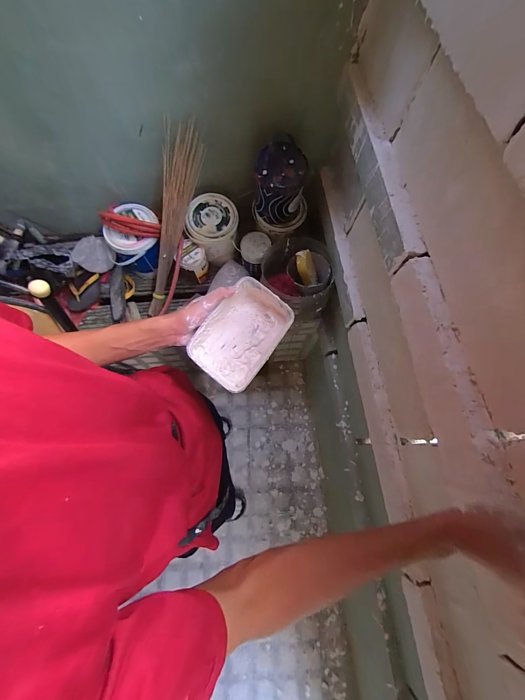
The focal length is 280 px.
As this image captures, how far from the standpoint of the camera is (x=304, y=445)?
1.40m

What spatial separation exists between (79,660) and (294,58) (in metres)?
1.09

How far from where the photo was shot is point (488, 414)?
0.43 meters

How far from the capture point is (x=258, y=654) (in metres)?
1.15

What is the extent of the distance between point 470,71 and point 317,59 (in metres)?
0.53

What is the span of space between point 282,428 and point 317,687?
99.2cm

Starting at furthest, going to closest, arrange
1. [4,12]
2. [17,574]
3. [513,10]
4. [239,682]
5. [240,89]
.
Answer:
[239,682] > [240,89] > [4,12] > [513,10] > [17,574]

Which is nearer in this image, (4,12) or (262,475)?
(4,12)

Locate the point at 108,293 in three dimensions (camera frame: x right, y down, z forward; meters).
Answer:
(-0.581, -0.213, 1.060)

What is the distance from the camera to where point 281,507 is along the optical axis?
51.88 inches

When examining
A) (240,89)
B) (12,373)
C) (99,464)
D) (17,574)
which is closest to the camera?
(17,574)

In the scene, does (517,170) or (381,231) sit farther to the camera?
(381,231)

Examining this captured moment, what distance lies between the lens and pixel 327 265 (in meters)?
0.93

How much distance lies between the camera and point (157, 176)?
0.89 metres

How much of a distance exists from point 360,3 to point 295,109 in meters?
0.26

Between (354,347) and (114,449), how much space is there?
0.67 metres

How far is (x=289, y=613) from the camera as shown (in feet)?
1.04

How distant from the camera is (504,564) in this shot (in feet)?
0.92

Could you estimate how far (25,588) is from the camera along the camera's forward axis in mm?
159

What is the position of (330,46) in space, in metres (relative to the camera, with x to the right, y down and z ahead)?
(0.164, -0.726, 0.674)

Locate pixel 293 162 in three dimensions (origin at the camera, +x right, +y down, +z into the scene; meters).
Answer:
(0.086, -0.520, 0.781)

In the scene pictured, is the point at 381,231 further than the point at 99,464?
Yes

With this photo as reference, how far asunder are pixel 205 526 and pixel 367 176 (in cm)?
78.9
